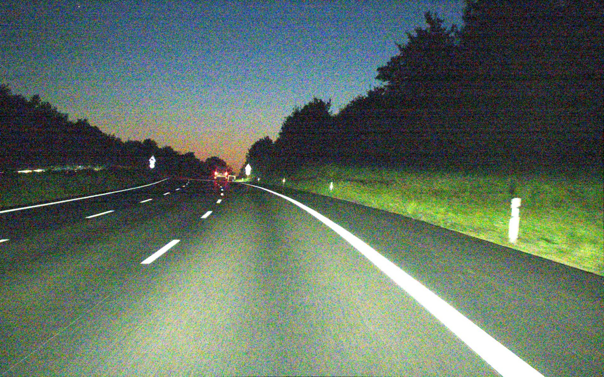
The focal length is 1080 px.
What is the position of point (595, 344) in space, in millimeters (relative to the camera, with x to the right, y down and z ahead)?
(2652, 1423, 9654)

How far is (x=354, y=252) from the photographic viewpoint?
2022cm

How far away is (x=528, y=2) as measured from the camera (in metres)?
50.8

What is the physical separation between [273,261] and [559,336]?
8790 mm

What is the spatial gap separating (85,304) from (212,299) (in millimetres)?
1511

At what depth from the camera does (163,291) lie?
13.7 m

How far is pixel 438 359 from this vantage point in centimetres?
879

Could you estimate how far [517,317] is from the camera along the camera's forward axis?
1139cm

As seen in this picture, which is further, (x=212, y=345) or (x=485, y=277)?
(x=485, y=277)

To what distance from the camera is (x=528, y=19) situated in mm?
49971

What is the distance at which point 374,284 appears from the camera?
14705 mm

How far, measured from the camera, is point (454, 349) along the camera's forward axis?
931 cm

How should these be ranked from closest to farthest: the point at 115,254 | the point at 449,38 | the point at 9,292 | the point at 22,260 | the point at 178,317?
1. the point at 178,317
2. the point at 9,292
3. the point at 22,260
4. the point at 115,254
5. the point at 449,38

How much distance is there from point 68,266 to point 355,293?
18.8 ft

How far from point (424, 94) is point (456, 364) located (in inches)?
2627

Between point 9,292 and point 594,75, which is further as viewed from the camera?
point 594,75

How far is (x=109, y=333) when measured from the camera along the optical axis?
10104 millimetres

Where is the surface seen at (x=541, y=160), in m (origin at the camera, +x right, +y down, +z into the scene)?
(8.33, -0.84, 37.19)

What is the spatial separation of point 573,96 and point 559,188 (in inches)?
114

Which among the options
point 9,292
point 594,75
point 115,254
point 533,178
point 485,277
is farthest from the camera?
point 533,178

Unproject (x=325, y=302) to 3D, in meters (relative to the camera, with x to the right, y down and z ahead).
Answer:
(0.29, 1.37, 12.67)

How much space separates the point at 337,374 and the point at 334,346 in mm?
1368

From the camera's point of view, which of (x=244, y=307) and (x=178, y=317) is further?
(x=244, y=307)
